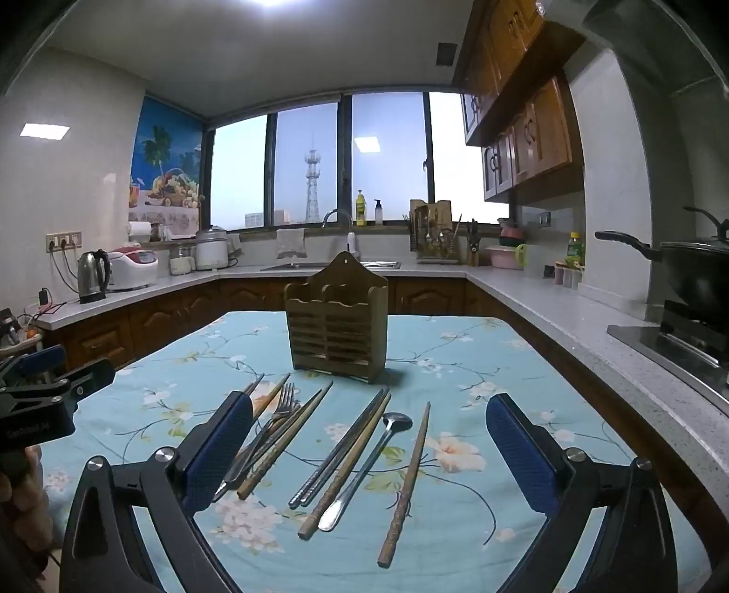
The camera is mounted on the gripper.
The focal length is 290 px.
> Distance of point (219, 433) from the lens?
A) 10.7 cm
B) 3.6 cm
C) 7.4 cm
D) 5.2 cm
C
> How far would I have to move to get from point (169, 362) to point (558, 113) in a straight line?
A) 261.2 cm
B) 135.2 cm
B
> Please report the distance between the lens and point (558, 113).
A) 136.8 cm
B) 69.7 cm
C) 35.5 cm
B
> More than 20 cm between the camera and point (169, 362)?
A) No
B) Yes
B
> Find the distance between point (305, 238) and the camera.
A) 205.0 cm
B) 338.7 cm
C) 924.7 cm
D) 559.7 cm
A
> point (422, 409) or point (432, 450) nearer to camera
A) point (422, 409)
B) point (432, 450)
B
